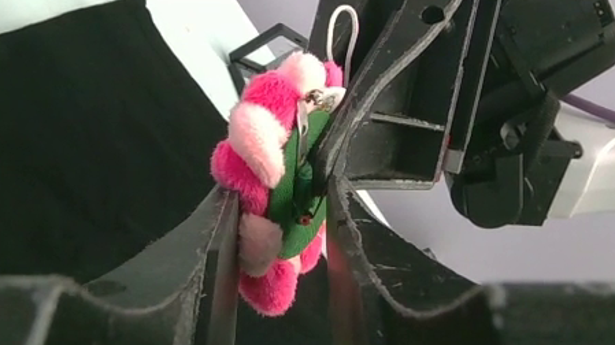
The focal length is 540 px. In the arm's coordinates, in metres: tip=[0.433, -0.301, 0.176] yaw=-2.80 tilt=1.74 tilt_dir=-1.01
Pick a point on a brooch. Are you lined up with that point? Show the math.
Brooch: pixel (263, 136)
Where the gripper would land if lowered straight down: (284, 189)
Offset right in the image: about -0.024 m
Offset up in the image: about -0.010 m (as if seen from straight overhead; perspective puts the point's pixel above the landing spot)
Image right, in the arm's axes = (cos(yaw), sin(yaw)) = (cos(-2.80), sin(-2.80)) = (-0.942, -0.335)
Image up, in the arm's axes = (-sin(yaw), cos(yaw)) = (0.335, -0.942)
Move = offset right * image right + offset up * image up = -0.024 * (-0.942, -0.335) + (-0.010) * (0.335, -0.942) = (0.019, 0.017) m
New position = tip + move = (0.433, -0.301) + (0.019, 0.017) = (0.452, -0.284) m
Length of the move = sqrt(0.019^2 + 0.017^2) = 0.025 m
Lined up (within 0.02 m)? 0.025 >= 0.02, so no
